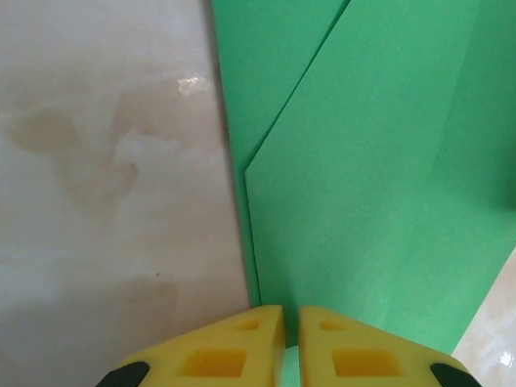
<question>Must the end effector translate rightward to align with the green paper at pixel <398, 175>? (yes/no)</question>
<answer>Yes.</answer>
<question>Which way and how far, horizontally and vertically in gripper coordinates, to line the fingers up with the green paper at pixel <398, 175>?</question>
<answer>Right: 2.7 centimeters; up: 3.1 centimeters.</answer>
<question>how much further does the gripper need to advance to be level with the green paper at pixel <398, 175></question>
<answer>Around 2.0 centimeters.</answer>
